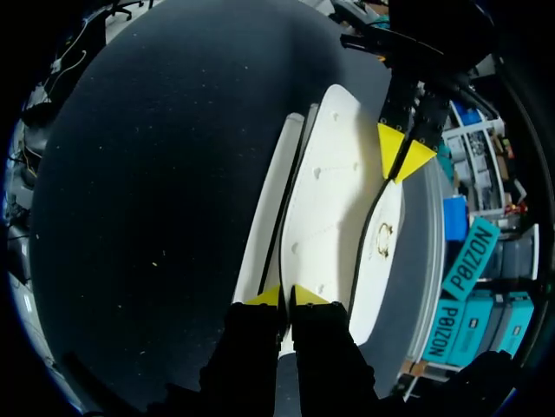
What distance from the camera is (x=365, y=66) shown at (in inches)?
11.84

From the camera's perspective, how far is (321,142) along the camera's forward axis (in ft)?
0.361

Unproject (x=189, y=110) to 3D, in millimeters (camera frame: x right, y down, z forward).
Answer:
(-77, -83, 112)

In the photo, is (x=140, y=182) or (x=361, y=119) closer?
(x=140, y=182)

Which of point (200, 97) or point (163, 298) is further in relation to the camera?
point (200, 97)

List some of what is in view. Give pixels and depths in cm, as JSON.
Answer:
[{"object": "bag", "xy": [325, 200], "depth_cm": 11.4}]

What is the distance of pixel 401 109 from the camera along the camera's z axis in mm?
90

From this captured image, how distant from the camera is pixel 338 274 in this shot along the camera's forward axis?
4.85 inches

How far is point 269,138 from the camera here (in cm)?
14.9

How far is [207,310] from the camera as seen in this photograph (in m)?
0.111

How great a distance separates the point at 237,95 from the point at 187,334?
0.200 metres

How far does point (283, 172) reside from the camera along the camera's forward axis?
6.01 inches

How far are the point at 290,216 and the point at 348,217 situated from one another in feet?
0.150

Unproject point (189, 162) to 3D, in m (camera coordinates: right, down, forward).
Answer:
(-0.069, -0.038, 0.113)

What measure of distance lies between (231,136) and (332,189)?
0.087 meters

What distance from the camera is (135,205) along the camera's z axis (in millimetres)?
91

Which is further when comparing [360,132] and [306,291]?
[360,132]

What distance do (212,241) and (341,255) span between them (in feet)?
0.295
